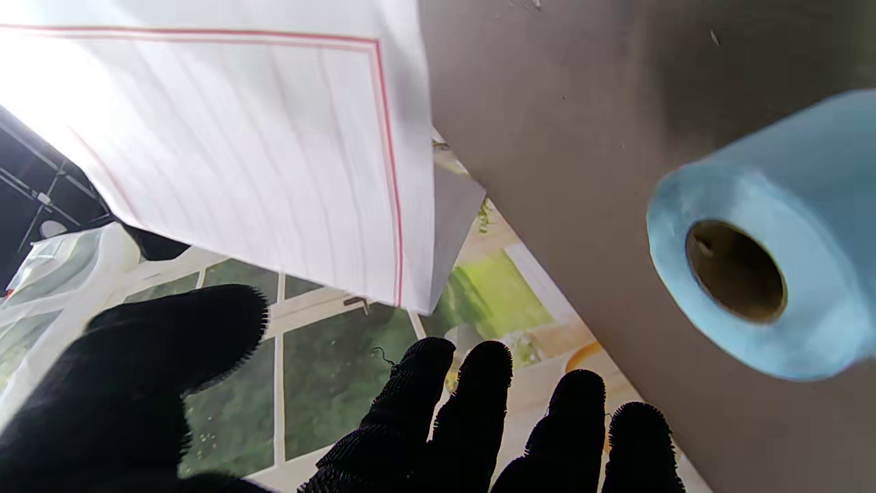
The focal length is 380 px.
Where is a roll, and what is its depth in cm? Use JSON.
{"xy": [766, 239], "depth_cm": 11.8}
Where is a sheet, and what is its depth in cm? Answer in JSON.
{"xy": [259, 157], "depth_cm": 15.9}
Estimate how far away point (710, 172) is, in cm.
12.9
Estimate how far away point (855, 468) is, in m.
0.193
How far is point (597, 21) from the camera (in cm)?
23.6
